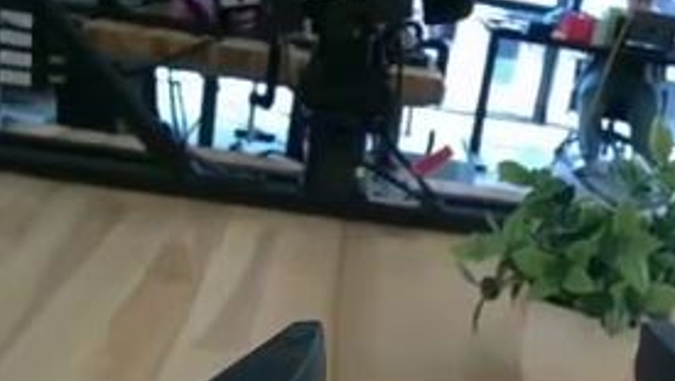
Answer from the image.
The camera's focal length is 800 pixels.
[INFO] farther target (the spot at pixel <403, 276>, the spot at pixel <629, 55>): The spot at pixel <629, 55>.
[INFO] depth to the spot at pixel <123, 308>: 536 millimetres.
[INFO] camera range to the spot at pixel <101, 308>: 533 millimetres.
[INFO] the spot at pixel <555, 55> depth estimate: 4084 millimetres.
[INFO] which farther the spot at pixel <322, 72> vs the spot at pixel <602, 232>: The spot at pixel <322, 72>.
[INFO] direct distance the spot at pixel <322, 72>–the spot at pixel <629, 55>: 3688 millimetres.
[INFO] estimated 3D distance, the spot at pixel <602, 232> to the spot at pixel <403, 276>: 247 millimetres.
